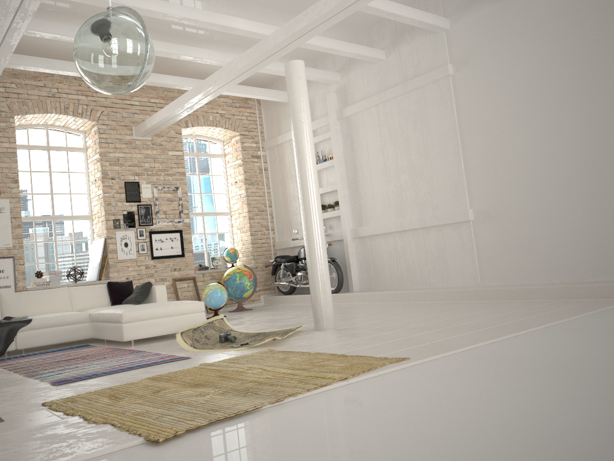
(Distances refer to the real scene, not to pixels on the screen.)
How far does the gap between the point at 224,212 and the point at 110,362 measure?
23.0 ft

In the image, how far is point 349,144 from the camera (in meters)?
10.2

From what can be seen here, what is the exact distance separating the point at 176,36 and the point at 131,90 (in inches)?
245

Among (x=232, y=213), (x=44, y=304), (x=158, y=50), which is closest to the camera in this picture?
(x=44, y=304)

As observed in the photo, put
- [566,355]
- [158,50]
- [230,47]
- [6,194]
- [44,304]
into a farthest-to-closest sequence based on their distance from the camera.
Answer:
[230,47], [6,194], [158,50], [44,304], [566,355]

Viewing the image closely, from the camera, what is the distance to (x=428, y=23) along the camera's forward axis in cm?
823

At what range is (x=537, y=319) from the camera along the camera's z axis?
549cm

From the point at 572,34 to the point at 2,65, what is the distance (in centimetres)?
712

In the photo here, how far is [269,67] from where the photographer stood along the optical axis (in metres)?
9.10

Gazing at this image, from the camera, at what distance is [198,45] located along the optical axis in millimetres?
9277

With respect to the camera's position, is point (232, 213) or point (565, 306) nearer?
point (565, 306)

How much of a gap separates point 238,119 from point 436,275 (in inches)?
212

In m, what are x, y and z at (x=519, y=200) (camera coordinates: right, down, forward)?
(2.91, -0.41, 7.92)

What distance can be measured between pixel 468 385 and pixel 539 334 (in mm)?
1843

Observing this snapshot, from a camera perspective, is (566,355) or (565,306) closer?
(566,355)

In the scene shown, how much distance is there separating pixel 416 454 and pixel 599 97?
6411 mm

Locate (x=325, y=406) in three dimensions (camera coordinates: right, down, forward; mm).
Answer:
(97, 944, 2928)

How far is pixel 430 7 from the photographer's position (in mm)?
8788

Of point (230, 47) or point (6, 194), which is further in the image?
point (230, 47)

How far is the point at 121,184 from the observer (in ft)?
31.4

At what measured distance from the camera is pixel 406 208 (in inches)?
366

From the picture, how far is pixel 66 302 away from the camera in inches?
289

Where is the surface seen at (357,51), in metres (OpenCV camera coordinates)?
(0.82, -2.94, 9.01)
